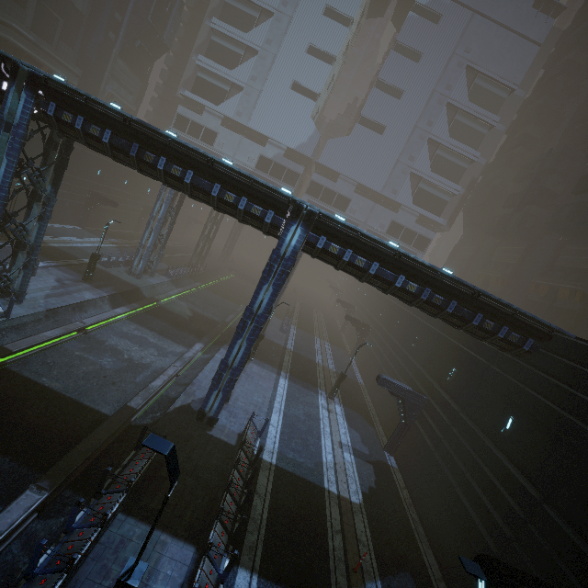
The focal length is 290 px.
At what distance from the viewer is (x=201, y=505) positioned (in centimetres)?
1117

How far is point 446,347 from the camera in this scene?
2070 cm

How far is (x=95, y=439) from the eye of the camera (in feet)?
39.7

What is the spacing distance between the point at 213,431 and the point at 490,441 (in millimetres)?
13703

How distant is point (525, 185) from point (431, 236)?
14.3m

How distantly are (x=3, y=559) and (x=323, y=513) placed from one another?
36.6 ft

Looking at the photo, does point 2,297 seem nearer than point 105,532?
No

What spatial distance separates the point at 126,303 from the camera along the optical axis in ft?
84.0

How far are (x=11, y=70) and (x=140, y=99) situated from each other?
50945 millimetres

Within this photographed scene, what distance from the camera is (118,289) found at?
25391mm

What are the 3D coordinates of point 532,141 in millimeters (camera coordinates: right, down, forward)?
(39305, -25067, 48469)

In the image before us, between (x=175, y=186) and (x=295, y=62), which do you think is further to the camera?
(x=295, y=62)

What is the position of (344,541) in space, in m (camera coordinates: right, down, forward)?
(2.19, 10.61, 12.60)

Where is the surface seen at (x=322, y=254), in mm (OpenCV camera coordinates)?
(1354, -1870, 13758)

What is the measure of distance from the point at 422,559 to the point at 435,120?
186 feet

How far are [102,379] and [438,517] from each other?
759 inches

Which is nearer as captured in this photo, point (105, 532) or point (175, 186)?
point (105, 532)

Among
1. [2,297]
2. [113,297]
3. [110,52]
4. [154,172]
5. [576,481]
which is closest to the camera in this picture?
[576,481]

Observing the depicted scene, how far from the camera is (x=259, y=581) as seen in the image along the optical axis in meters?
9.72

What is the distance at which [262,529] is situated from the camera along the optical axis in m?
11.4

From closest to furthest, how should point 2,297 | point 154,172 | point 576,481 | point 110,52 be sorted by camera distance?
point 576,481 < point 154,172 < point 2,297 < point 110,52

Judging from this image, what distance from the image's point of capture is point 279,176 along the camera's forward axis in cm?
5159

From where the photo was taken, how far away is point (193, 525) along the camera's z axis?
34.0ft
